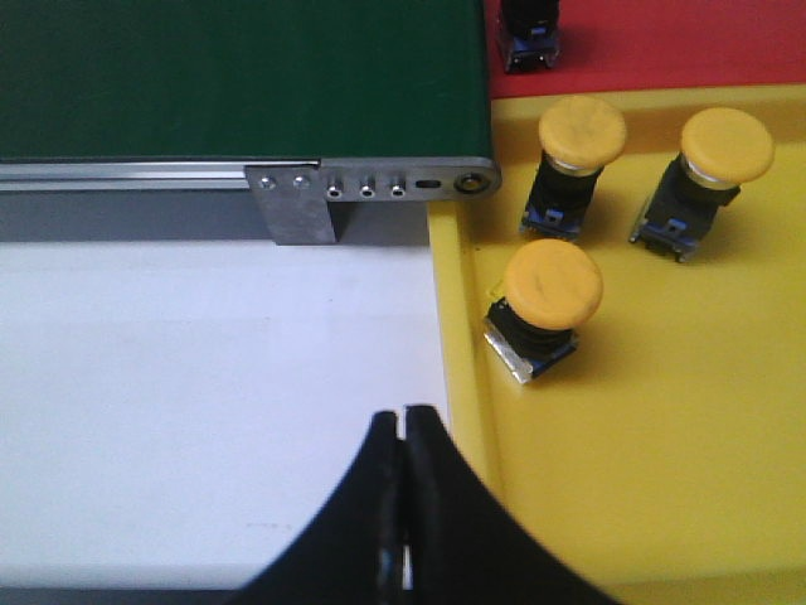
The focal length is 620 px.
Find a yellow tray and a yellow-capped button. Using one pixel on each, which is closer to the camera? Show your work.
Yellow tray: pixel (650, 459), depth ≈ 28.2 cm
Yellow-capped button: pixel (552, 280), depth ≈ 23.9 cm
Depths: 23.9 < 28.2
Closer to the camera: yellow-capped button
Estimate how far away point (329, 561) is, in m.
0.068
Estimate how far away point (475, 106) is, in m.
0.284
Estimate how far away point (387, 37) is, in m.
0.304
